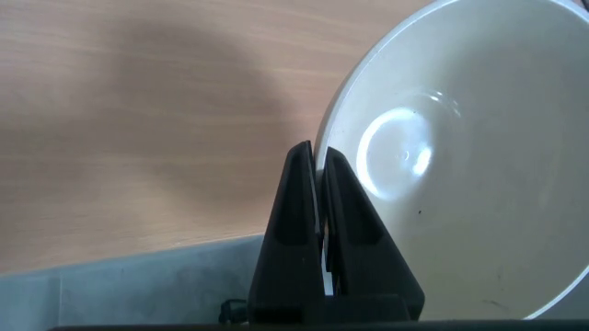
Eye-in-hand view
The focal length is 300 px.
> Camera-to-surface at x=35, y=14 range (m)? Just the number.
0.212
> How far into the scene is the surface at x=316, y=107, counting from the camera (m)? Just the number.
0.300
> Please tell me the depth of the surface at x=225, y=41 as seen from the camera. I need it in m. Just the number.
0.272
> Check which of the surface at x=83, y=108 and the surface at x=186, y=71 is farther from the camera.
surface at x=186, y=71
> does the surface at x=142, y=238 sit further than 0.09 m away from the lens
Return a boolean.
true
> camera to the surface at x=42, y=45 distance pls
I need it in m. Just the number.
0.209
> Taking depth into account, what's the distance between the surface at x=225, y=41 and the surface at x=83, y=108 (m)? Just the number.
0.129
